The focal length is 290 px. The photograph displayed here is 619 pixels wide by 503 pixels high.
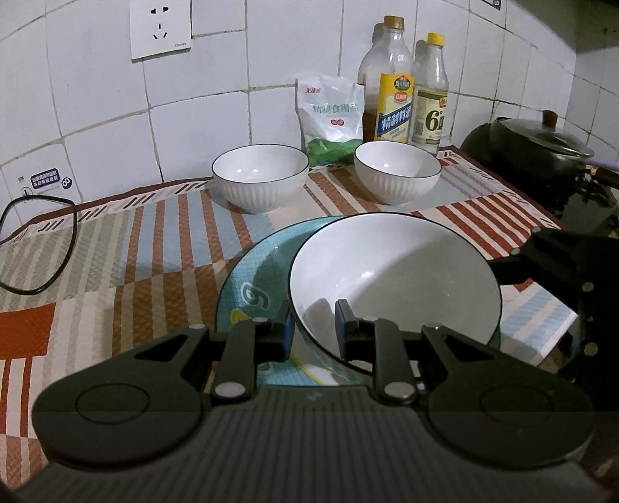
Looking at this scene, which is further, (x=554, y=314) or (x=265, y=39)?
(x=265, y=39)

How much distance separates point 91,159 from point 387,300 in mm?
444

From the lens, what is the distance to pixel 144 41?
0.877ft

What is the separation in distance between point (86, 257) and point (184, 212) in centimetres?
14.6

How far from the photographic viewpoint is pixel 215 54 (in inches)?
12.91

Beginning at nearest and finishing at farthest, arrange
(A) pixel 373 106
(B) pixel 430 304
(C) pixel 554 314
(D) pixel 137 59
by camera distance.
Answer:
(B) pixel 430 304 < (C) pixel 554 314 < (D) pixel 137 59 < (A) pixel 373 106

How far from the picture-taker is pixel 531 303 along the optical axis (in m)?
0.239

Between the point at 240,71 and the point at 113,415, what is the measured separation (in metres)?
0.428

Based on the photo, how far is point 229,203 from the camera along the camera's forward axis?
367 millimetres

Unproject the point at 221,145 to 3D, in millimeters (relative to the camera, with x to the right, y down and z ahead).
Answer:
(-142, -146, 418)

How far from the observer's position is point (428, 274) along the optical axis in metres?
0.191

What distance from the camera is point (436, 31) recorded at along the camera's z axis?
1.353 feet

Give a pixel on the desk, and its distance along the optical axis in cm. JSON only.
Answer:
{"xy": [115, 252], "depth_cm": 28.7}

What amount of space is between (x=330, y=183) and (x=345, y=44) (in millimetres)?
236

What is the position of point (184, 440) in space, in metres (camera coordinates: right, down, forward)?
(-0.024, 0.037, 0.040)

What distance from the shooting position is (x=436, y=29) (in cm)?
40.8

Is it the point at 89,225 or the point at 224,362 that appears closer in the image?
the point at 224,362

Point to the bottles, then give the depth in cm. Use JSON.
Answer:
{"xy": [394, 85], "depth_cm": 39.2}

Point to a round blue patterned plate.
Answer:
(247,286)

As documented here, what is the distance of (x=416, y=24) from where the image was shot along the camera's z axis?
0.392 m
